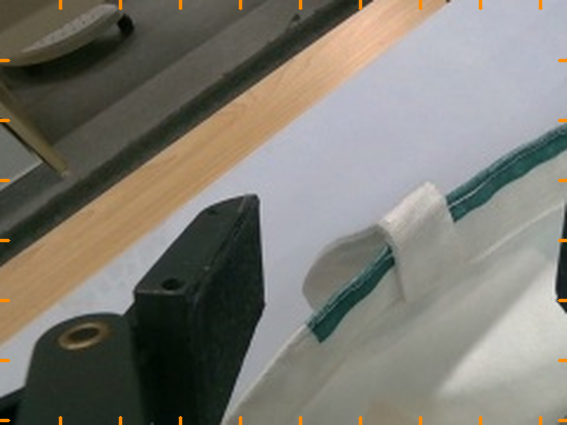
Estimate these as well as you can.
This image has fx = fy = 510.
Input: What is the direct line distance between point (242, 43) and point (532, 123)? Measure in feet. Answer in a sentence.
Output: That's roughly 4.3 ft.
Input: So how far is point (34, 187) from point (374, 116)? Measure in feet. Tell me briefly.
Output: About 4.0 ft, straight-line.
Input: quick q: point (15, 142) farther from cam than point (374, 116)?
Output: Yep.
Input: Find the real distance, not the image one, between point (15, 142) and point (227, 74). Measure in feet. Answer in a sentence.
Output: My estimate is 1.8 ft.
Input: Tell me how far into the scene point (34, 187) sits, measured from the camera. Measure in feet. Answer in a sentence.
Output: It's roughly 4.6 ft from the lens.
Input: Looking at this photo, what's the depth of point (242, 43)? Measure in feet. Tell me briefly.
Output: Roughly 5.1 ft.
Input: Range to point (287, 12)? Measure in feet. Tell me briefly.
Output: Depth: 5.2 ft.
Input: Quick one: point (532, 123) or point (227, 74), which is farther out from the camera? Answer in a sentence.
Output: Point (227, 74), it's more distant.
